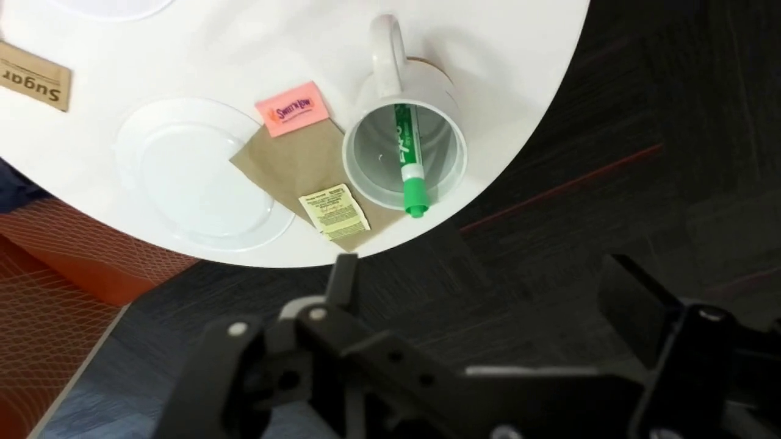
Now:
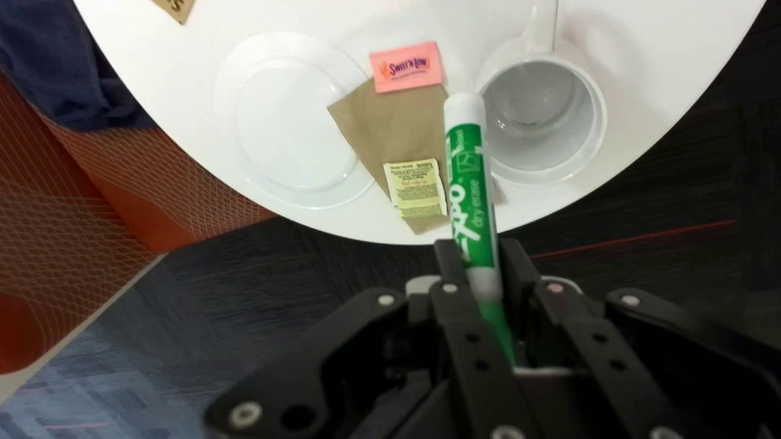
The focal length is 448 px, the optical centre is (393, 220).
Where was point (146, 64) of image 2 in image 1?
[41, 154]
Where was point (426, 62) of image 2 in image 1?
[309, 101]
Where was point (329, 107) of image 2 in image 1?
[231, 159]
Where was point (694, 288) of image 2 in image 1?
[638, 213]
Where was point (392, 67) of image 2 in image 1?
[279, 112]
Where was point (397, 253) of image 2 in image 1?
hidden
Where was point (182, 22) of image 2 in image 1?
[64, 109]
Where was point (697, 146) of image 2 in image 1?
[611, 84]
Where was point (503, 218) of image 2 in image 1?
[421, 221]
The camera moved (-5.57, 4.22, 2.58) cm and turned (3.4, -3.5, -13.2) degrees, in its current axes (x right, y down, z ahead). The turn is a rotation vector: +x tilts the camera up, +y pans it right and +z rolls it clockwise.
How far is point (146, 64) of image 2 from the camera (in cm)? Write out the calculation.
Same point in image 1: (41, 154)
Lens distortion: small
Corrected for the turn = (41, 154) rotated by (-3.4, 3.5, 13.2) degrees = (106, 112)
Parallax in y = 112 - 64 = 48 px
Pixels from centre = 112 - 220 = -108 px
Depth = (focal length × move down - pixels from centre × move ahead) / parallax = (448 × 4.22 - (-108) × 2.58) / 48 = (1890.56 - (-278.64)) / 48 = 2169.2 / 48 = 45.2 cm
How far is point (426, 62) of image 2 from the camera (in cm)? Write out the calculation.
Same point in image 1: (309, 101)
Lens distortion: small
Corrected for the turn = (309, 101) rotated by (-3.4, 3.5, 13.2) degrees = (363, 117)
Parallax in x = 363 - 426 = -63 px
Pixels from centre = 363 - 393 = -30 px
Depth = (focal length × move right - pixels from centre × move ahead) / parallax = (448 × (-5.57) - (-30) × 2.58) / (-63) = (-2495.36 - (-77.4)) / (-63) = -2417.96 / (-63) = 38.4 cm
